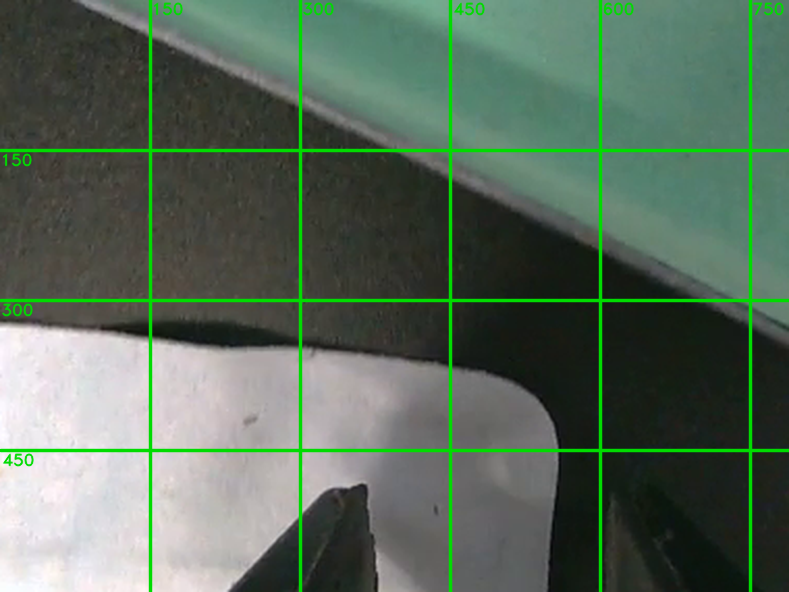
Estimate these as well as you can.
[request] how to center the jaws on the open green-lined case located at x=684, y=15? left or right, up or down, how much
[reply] The offset is 0.8 inches to the right and 2.2 inches up.
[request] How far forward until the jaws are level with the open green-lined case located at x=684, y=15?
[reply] 0.9 inches along the approach axis.
